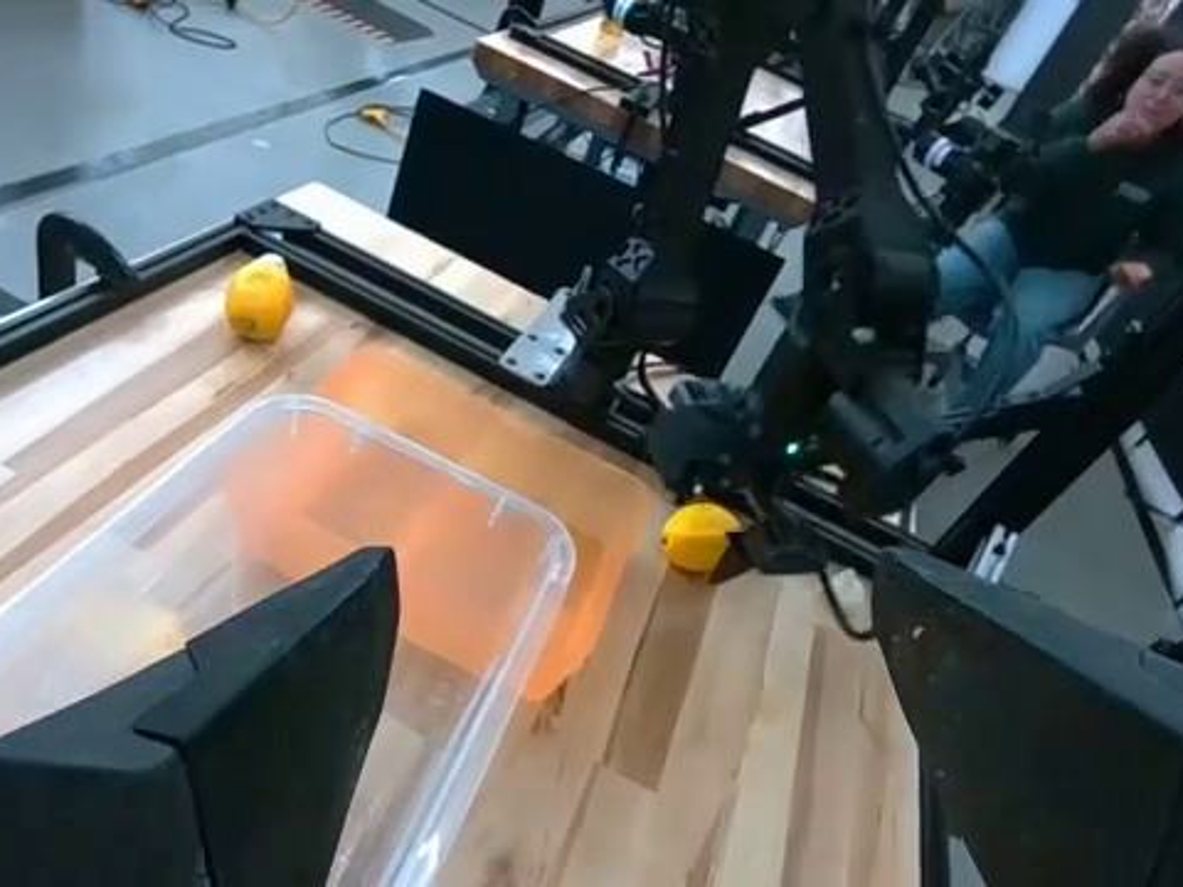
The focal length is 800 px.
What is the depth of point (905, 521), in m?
0.784
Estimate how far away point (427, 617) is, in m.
0.502
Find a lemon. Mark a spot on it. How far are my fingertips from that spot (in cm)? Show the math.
Where the fingertips would meet: pixel (645, 590), depth ~ 11.0 cm
Lemon: pixel (262, 284), depth ~ 66.5 cm
Ahead = object depth - fingertip depth = 66.5 - 11.0 = 55.5 cm
Right of the fingertips ~ -26.8 cm
Down from the fingertips ~ -15.8 cm
Distance = sqrt(ahead**2 + right**2 + down**2) = sqrt(55.5**2 + (-26.8)**2 + (-15.8)**2) = 63.6 cm
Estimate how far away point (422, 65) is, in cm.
391.6
